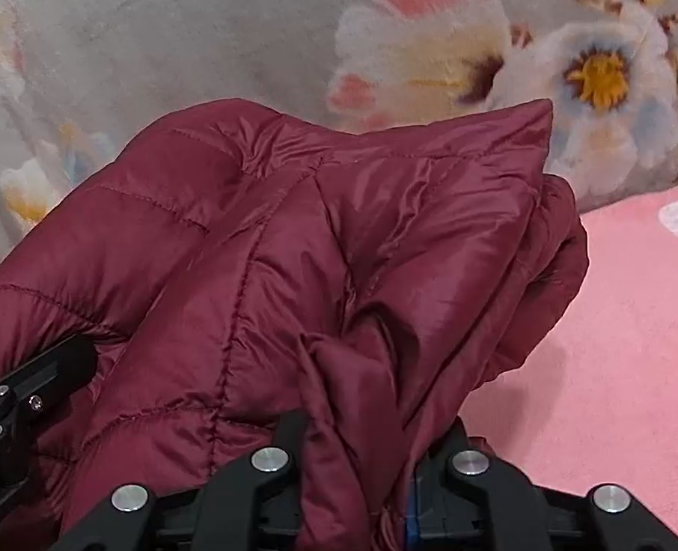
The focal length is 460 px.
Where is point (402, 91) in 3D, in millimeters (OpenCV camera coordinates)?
(56, -165, 389)

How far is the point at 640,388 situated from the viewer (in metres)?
0.241

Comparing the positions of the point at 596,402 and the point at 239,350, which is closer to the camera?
the point at 239,350

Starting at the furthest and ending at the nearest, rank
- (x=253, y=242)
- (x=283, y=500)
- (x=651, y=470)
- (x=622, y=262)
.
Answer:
(x=622, y=262), (x=651, y=470), (x=253, y=242), (x=283, y=500)

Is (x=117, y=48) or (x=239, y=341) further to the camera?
(x=117, y=48)

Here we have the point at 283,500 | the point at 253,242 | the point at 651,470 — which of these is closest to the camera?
the point at 283,500

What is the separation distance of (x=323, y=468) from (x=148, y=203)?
14.4cm

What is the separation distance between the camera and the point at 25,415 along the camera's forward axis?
0.116 m

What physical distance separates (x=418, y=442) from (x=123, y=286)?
0.129 meters

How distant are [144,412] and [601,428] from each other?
24.6 cm

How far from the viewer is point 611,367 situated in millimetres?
265

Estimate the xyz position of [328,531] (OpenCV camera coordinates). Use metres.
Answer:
(-0.003, 0.048, 0.077)

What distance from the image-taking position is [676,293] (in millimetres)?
293

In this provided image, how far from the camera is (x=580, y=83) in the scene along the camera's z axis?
0.364 metres

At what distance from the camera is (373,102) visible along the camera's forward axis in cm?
39.8

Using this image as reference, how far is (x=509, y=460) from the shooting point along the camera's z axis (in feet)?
0.798

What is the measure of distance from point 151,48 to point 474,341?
1.440 feet

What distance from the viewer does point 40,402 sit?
0.405 feet

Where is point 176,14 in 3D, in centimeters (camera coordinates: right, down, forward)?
(-15.9, -24.5, 36.9)

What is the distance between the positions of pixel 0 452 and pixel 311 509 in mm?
88

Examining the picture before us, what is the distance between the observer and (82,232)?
0.168 metres

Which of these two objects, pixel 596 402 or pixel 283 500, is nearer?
pixel 283 500

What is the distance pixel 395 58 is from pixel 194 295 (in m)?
0.321
